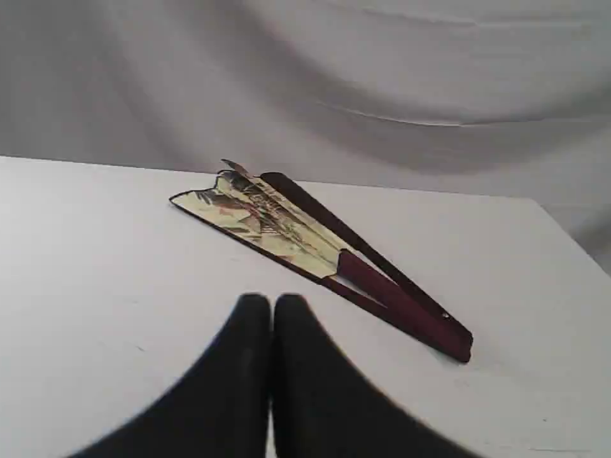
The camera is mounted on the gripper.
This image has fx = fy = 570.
How big is the gap between the gripper tips and the whole fan?
A. 64 centimeters
B. 18 centimeters
C. 41 centimeters
D. 27 centimeters
=> C
